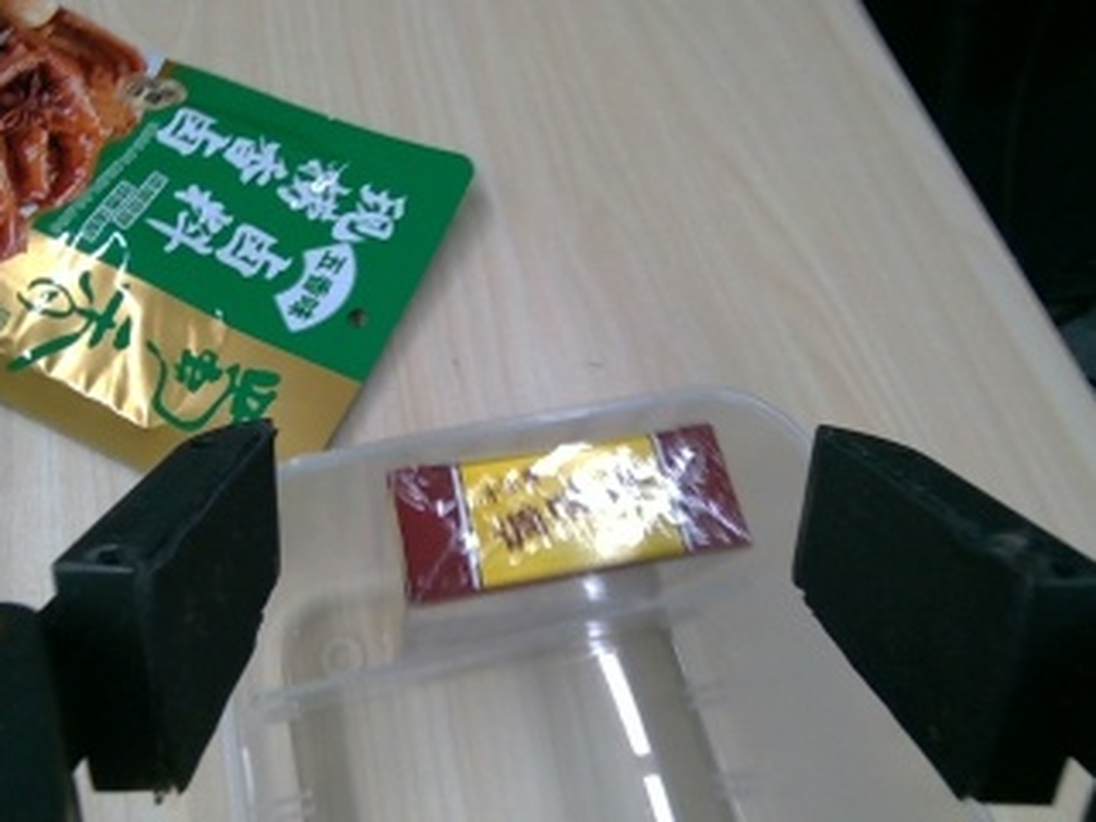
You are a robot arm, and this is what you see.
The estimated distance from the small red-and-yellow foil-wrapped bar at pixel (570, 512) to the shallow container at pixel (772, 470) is 83 mm.
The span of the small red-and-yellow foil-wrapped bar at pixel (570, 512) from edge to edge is 21 mm.
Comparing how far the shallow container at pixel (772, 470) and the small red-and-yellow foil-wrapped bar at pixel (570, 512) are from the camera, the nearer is the small red-and-yellow foil-wrapped bar.
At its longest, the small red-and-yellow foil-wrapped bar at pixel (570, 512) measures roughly 56 mm.
